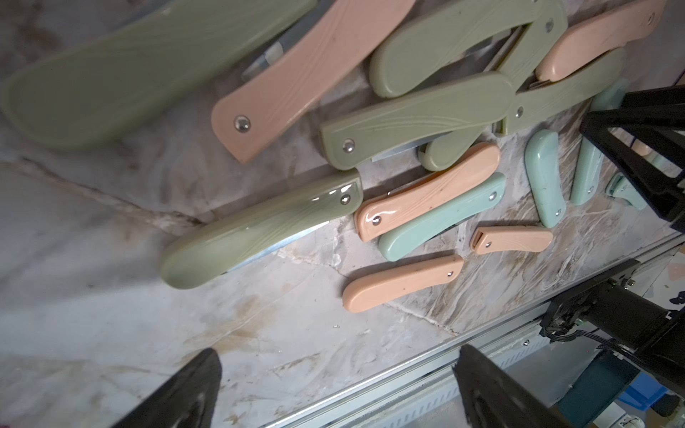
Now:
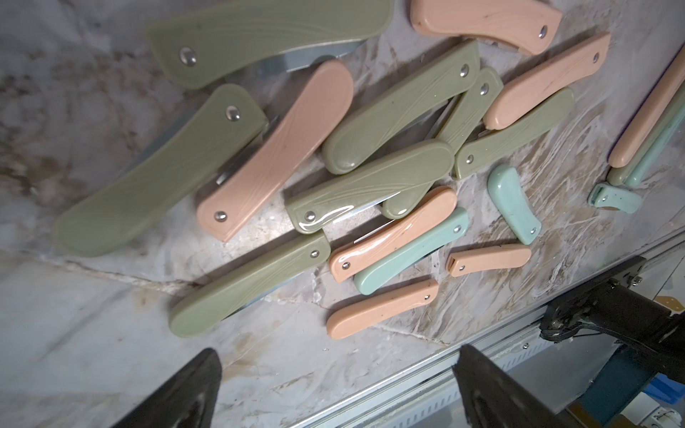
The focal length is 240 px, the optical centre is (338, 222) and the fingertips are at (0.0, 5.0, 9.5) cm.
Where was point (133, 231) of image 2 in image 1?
[121, 120]
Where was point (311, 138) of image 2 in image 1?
[365, 37]
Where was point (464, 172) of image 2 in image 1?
[511, 127]
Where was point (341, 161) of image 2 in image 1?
[393, 80]
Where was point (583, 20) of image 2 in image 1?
out of view
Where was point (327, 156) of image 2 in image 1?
[378, 69]
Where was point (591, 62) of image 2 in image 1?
[646, 23]
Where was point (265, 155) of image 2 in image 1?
[310, 46]
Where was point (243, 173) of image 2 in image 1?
[278, 67]
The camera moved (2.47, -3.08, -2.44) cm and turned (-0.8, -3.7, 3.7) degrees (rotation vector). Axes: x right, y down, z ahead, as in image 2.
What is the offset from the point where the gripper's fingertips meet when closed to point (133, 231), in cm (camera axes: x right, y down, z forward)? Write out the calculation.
Same point in image 1: (121, 120)
Lens distortion: small
Corrected for the turn = (121, 120) rotated by (0.8, 3.7, -3.7) degrees = (141, 135)
Shift in y = 135 - 231 = -96 px
Pixels from centre = 135 - 222 = -87 px
Depth = (focal length * move down - pixels from centre * move ahead) / shift = (240 * (-3.08) - (-87) * (-2.44)) / (-96) = (-739.2 - 212.28) / (-96) = -951.48 / (-96) = 9.9 cm
Right of the camera = (x - centre x) * depth / focal length = (133 - 338) * 9.9 / 240 = -8.5 cm
Down from the camera = (y - centre y) * depth / focal length = (231 - 222) * 9.9 / 240 = 0.4 cm
Offset = (right, down, depth) - fingertips = (-8.5, 0.4, 9.9) - (0.0, 5.0, 9.5) = (-8.5, -4.6, 0.4) cm
Between the fingers? no
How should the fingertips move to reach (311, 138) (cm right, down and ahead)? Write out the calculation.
Same point in image 1: (365, 37)
Lens distortion: small
Corrected for the turn = (365, 37) rotated by (0.8, 3.7, -3.7) degrees = (369, 28)
Shift in y = 28 - 138 = -110 px
Pixels from centre = 28 - 222 = -194 px
Depth = (focal length * move down - pixels from centre * move ahead) / shift = (240 * (-3.08) - (-194) * (-2.44)) / (-110) = (-739.2 - 473.36) / (-110) = -1212.56 / (-110) = 11.0 cm
Right of the camera: about -1.2 cm
Down from the camera: about -3.6 cm
Offset = (right, down, depth) - fingertips = (-1.2, -3.6, 11.0) - (0.0, 5.0, 9.5) = (-1.2, -8.6, 1.5) cm
Between the fingers? no
